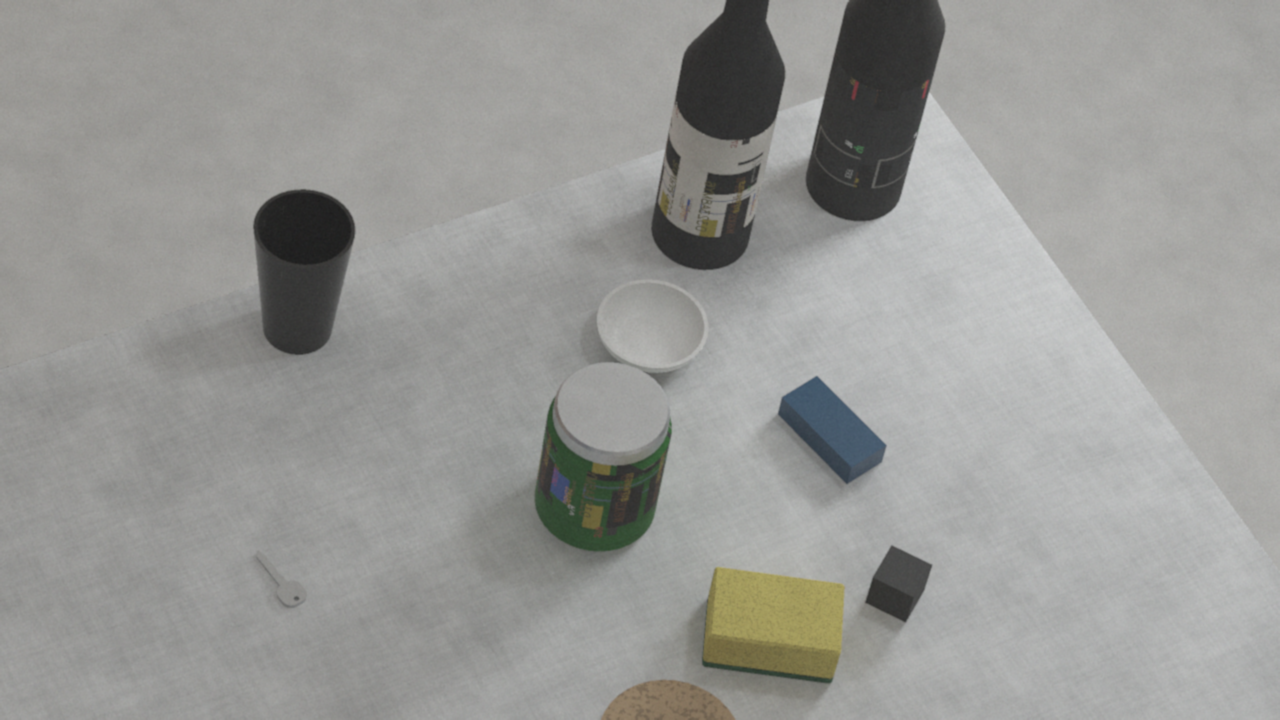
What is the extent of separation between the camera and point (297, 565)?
2.557m

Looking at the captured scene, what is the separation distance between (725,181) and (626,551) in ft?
0.951

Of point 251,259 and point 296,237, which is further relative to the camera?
point 251,259

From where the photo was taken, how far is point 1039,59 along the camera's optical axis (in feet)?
12.607

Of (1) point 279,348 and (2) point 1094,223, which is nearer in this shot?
(1) point 279,348

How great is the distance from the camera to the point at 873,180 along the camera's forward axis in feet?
9.101

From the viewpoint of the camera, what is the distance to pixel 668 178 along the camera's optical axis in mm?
2713

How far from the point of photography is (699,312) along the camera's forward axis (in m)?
2.709

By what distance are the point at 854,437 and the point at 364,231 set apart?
3.427ft

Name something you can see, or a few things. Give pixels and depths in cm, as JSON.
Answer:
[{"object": "cup", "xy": [301, 267], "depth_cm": 257.3}, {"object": "key", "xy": [285, 586], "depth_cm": 254.1}]

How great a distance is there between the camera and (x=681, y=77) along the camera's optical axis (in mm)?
2639

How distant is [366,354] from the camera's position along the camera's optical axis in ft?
8.785

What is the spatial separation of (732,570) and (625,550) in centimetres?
9.0

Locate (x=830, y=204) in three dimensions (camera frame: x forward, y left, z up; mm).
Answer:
(2806, -147, 120)

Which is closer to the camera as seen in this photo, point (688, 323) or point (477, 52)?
point (688, 323)

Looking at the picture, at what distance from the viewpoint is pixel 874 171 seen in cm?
276.5

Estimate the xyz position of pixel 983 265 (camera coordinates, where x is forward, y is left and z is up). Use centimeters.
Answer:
(280.0, -26.4, 7.3)

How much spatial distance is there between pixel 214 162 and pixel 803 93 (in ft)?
2.019
